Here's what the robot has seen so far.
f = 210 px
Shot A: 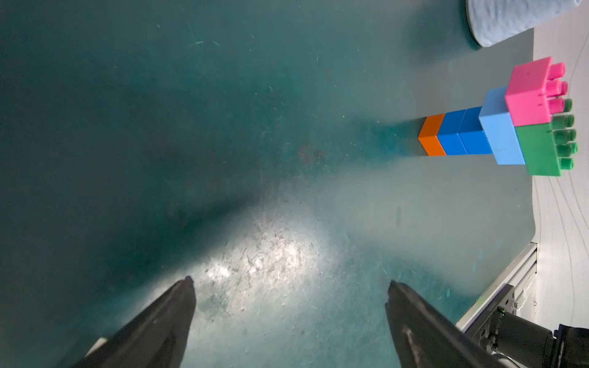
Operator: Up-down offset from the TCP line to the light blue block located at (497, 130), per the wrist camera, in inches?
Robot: 1.7 inches up
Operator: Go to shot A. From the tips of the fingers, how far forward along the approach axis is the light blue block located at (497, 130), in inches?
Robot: 4.4 inches
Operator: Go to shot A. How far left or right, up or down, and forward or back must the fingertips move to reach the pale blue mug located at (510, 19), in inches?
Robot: 10.4 inches to the right / 5.4 inches up / 9.5 inches forward
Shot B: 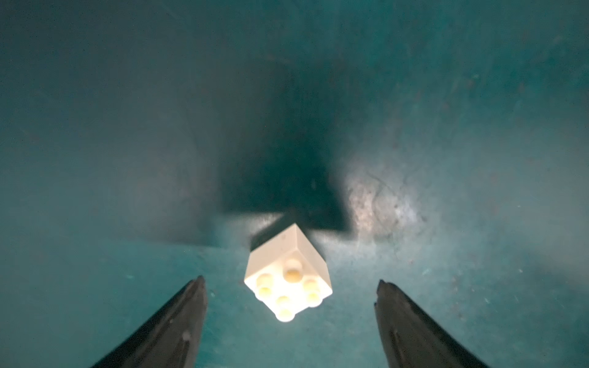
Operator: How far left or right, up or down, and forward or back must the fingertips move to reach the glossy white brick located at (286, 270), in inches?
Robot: 0.1 inches to the left / 0.4 inches up / 0.2 inches forward
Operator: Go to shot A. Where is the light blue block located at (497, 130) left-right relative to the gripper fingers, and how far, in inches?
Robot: 6.9 inches to the right
